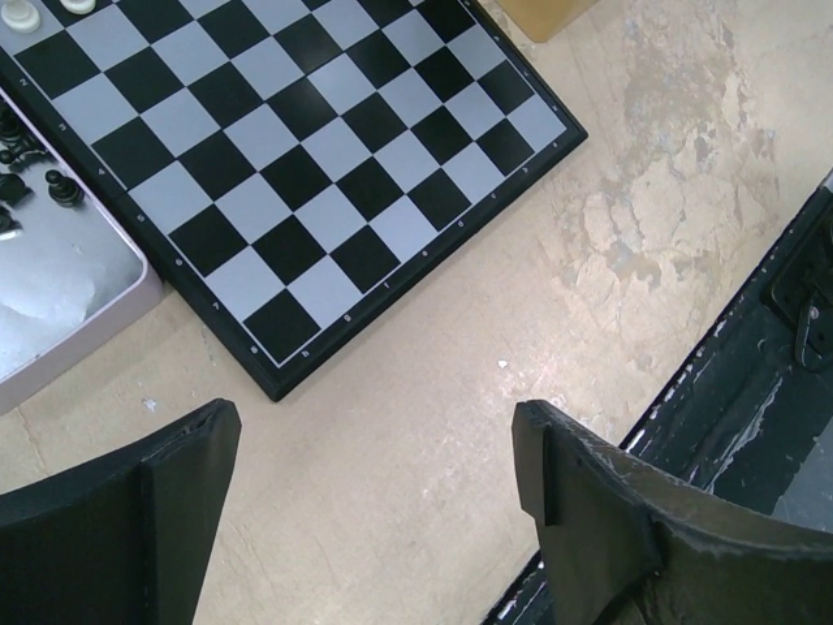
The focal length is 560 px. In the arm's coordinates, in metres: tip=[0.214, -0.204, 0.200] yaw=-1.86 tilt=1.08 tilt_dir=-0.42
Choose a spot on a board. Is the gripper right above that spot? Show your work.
Board: at (301, 137)
Where the gripper would land: (319, 431)
Offset right in the picture ≈ -0.019 m
Offset up in the picture ≈ 0.173 m
Picture right, in the arm's axes = (cos(yaw), sin(yaw)) = (cos(-1.86), sin(-1.86)) = (-0.285, -0.958)
Picture up, in the arm's axes = (-sin(yaw), cos(yaw)) = (0.958, -0.285)
Move = offset right · picture right + offset up · picture up = -0.019 · (-0.285, -0.958) + 0.173 · (0.958, -0.285) = (0.171, -0.031) m
New position = tip + move = (0.214, -0.204) + (0.171, -0.031) = (0.385, -0.235) m
Length of the move = √(0.171² + (-0.031)²) = 0.174 m
Lined up (within 0.02 m)? 0.174 ≥ 0.02, so no
